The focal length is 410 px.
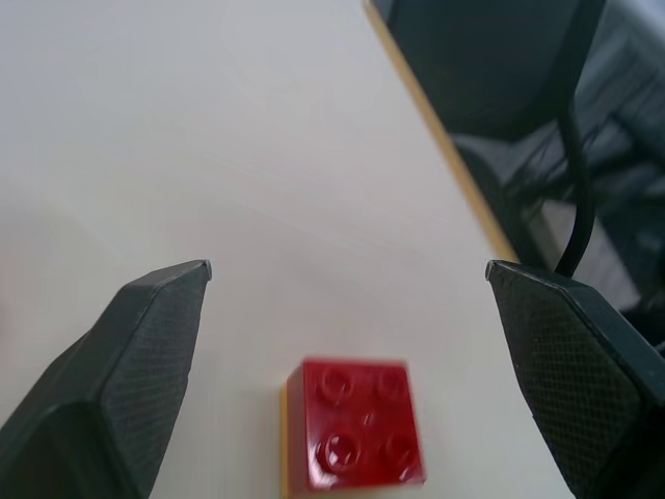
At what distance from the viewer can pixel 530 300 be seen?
8.3cm

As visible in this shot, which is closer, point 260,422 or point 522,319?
point 522,319

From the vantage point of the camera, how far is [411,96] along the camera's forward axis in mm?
309

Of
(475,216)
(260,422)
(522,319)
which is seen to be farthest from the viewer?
(475,216)

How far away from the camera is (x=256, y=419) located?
0.12m

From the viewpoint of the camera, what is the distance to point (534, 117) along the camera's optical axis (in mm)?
849

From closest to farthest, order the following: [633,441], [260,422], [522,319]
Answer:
[633,441]
[522,319]
[260,422]

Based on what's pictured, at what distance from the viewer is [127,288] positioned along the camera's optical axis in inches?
2.87

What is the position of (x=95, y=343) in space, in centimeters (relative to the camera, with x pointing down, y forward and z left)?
(1.4, 6.1, 3.5)

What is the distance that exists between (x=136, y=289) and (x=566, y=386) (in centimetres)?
7.7

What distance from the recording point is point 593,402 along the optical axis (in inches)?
2.50

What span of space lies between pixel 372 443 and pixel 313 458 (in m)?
0.02

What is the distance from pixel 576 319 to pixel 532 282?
14mm

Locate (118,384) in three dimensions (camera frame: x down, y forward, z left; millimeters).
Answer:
(19, 58, 30)

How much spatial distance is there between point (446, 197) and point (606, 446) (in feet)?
0.64

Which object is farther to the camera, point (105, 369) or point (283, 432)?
point (283, 432)

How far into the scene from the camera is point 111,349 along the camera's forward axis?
60 millimetres

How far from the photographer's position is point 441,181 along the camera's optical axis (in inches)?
9.96

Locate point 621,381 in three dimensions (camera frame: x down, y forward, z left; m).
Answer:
(0.019, 0.059, -0.043)

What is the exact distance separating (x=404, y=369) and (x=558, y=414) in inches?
2.22

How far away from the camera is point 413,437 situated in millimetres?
113

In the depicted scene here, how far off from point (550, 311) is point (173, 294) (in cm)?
7.1

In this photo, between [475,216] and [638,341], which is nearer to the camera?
[638,341]
